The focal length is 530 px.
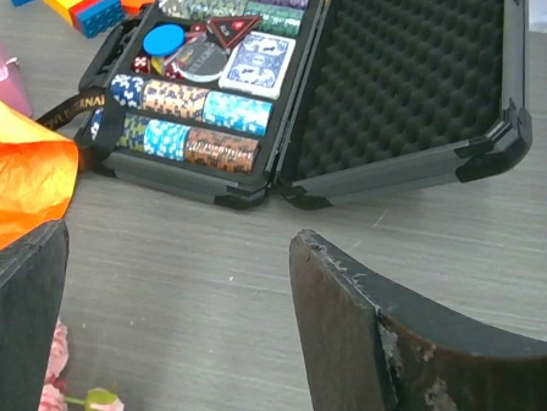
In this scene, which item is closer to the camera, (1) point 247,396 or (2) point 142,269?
(1) point 247,396

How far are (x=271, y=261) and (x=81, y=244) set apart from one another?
0.640ft

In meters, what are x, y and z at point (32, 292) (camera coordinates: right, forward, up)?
(-0.054, 0.111, -0.020)

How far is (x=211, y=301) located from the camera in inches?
19.81

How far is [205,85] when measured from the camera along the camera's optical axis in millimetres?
570

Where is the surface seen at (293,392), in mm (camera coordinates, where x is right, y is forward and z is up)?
(15, 467, -159)

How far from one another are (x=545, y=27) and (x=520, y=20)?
1.085 ft

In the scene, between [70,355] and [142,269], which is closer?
[70,355]

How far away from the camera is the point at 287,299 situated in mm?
510

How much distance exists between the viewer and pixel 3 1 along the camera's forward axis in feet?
2.372

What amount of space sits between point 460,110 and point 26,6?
0.619 m

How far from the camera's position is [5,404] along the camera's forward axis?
0.097 metres

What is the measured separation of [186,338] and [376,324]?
0.418 metres

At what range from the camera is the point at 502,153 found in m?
0.393

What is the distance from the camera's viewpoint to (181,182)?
53.3cm

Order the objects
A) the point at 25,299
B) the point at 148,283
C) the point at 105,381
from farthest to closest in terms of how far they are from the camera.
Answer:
the point at 148,283, the point at 105,381, the point at 25,299

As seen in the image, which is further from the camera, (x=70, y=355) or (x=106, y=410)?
(x=70, y=355)

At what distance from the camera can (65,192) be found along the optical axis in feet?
1.782

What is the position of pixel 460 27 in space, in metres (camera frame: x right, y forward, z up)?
(0.165, 0.498, 0.160)

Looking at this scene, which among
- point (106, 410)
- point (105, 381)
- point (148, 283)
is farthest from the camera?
point (148, 283)

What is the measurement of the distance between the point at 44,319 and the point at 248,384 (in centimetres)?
36.7

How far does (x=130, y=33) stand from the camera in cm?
65.9

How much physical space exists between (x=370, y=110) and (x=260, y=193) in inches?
5.15
